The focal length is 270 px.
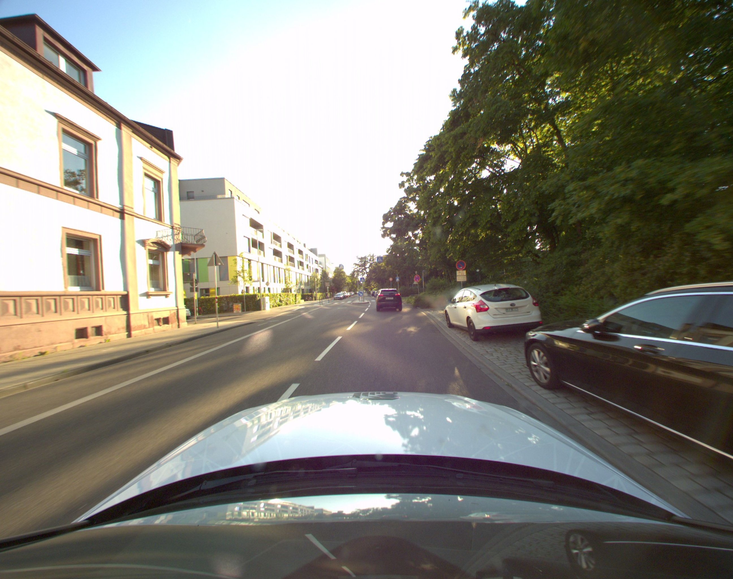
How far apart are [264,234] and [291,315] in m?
29.0

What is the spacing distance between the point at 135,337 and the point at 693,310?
16.1 metres

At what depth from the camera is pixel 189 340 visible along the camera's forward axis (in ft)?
34.8

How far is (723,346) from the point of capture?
190cm

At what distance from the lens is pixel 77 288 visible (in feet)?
32.6

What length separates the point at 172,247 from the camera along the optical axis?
48.2 ft

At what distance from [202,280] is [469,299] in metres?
35.1

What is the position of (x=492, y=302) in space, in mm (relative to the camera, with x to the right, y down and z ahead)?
(3055, 378, 6956)

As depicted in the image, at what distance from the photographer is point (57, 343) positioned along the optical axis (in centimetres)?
891

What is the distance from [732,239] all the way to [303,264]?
2842 inches

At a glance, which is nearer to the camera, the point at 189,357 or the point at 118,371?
the point at 118,371

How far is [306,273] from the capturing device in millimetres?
74082

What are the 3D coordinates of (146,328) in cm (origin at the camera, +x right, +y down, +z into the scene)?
(-1033, 183, 1257)

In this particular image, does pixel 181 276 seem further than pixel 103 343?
Yes

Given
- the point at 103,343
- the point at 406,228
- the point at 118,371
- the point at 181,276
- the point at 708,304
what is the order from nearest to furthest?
the point at 708,304 → the point at 118,371 → the point at 103,343 → the point at 181,276 → the point at 406,228

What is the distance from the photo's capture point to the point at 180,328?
14.7 meters

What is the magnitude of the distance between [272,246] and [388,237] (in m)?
27.9

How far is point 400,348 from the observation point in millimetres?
7012

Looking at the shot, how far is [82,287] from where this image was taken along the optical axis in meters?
10.2

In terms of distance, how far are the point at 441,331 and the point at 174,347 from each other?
926 centimetres

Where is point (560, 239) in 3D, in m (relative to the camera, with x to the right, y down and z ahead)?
(6.93, -1.74, 10.06)

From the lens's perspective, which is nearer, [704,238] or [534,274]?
[704,238]

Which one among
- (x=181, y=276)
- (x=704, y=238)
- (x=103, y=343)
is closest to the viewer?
(x=704, y=238)
